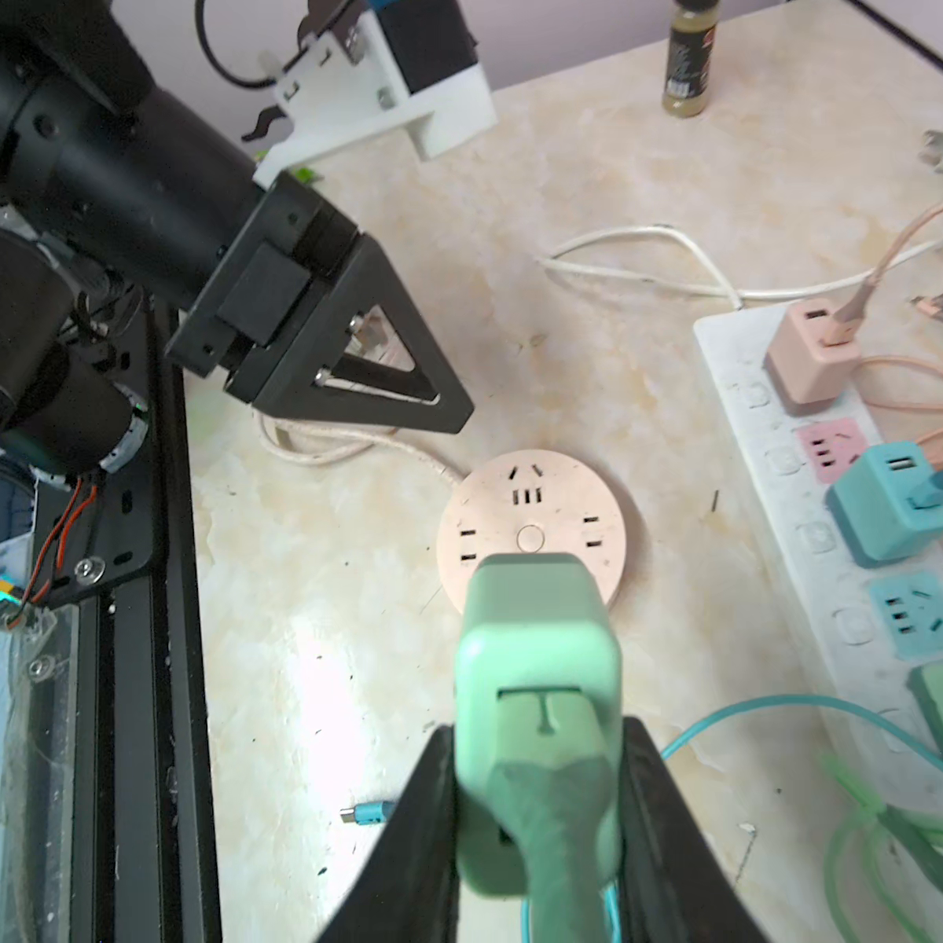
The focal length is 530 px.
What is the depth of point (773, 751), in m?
0.26
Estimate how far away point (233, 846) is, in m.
0.25
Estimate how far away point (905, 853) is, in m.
0.21
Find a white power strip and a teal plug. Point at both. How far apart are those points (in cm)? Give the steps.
White power strip: at (850, 656), depth ≈ 24.4 cm
Teal plug: at (886, 528), depth ≈ 23.4 cm
Difference across the image ≈ 5.8 cm
Depth difference = 24.4 − 23.4 = 1.0 cm
Total distance = √(difference across the image² + depth difference²) = √(5.8² + 1.0²) = 5.9 cm
